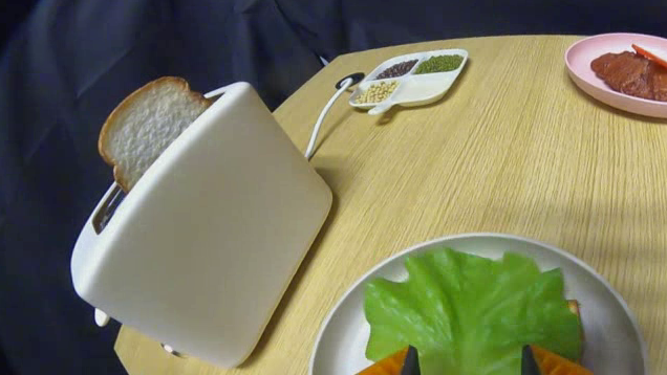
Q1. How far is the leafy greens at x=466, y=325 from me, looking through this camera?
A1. about 150 mm

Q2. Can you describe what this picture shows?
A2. A wooden table holds a white toaster with a slice of bread in it, a pale plate with a green leaf of lettuce, a divided white dish of beans or grains, and a pink plate with brown food, in front of dark fabric.

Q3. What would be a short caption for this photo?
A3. Toaster and food on a table

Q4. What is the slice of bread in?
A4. The slice of bread is in the slot of the white toaster.

